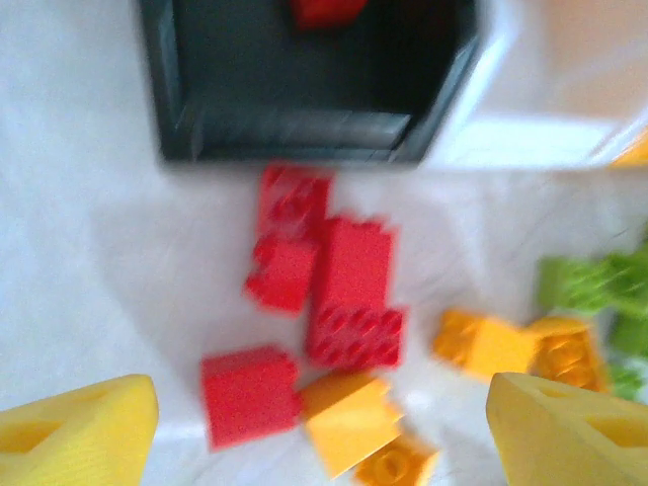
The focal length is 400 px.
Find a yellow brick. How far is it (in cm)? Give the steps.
Pixel: (351, 420)
Edge pixels: (331, 375), (370, 453)
Apparent size = √((370 - 331)² + (453 - 375)²) = 87 px
Real size ≈ 4.1 cm
Depth = focal length × real size / apparent size = 400 × 4.1 / 87 = 18.9 cm
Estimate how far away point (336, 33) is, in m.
0.21
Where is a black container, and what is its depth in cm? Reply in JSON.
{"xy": [250, 88], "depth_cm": 19.8}
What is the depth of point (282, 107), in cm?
16.2
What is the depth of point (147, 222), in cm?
18.8
